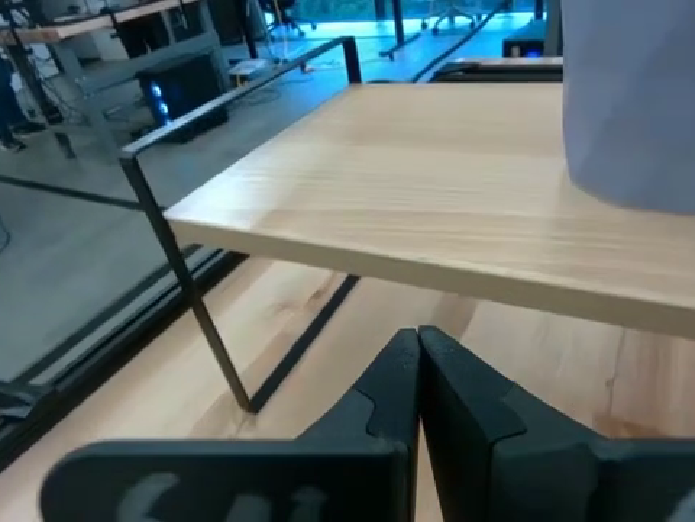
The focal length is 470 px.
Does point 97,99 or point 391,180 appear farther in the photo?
point 97,99

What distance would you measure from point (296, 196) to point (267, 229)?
0.028 m

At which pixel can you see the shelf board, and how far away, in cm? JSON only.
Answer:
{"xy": [453, 205], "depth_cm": 19.3}

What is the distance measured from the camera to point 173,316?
1.268 feet

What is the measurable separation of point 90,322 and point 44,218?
1223 millimetres

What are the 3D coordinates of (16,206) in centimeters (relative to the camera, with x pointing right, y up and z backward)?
(-200.9, 33.0, -293.0)

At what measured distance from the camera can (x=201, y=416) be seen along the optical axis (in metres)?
0.313

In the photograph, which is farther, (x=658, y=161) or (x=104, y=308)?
(x=104, y=308)

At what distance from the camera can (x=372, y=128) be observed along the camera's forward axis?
10.78 inches

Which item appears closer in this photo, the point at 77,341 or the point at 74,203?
the point at 77,341

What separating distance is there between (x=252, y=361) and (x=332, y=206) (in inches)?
7.31

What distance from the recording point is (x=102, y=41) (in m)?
3.302

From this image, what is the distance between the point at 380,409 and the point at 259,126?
3.452 meters

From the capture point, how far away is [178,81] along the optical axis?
315.9 cm

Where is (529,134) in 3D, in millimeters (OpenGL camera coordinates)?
(95, 66, -239)

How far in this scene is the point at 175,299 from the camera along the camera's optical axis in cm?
38.9

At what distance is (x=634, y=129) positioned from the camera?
5.96 inches

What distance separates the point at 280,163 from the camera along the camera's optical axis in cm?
25.2

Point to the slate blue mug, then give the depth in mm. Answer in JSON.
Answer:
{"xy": [671, 102], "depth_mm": 140}
